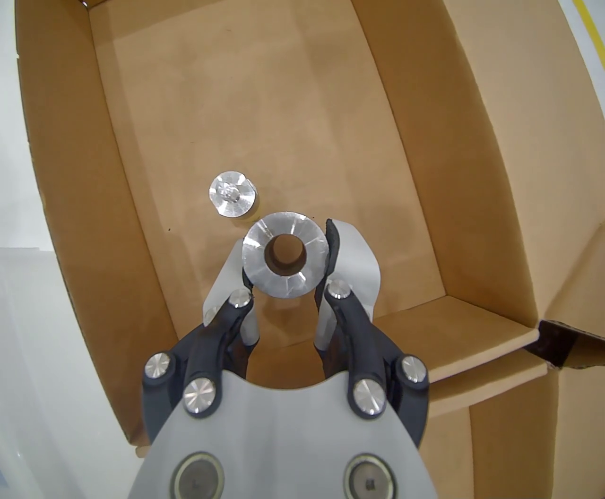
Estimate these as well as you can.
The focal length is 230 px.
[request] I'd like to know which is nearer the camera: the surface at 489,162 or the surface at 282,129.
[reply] surface at 489,162
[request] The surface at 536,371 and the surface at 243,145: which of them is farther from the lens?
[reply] surface at 243,145
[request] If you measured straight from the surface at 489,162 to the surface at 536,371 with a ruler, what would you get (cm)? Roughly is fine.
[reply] 11
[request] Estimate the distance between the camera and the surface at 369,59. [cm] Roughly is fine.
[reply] 16
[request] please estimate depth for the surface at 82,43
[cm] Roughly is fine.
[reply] 15
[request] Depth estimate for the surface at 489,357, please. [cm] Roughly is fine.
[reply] 10
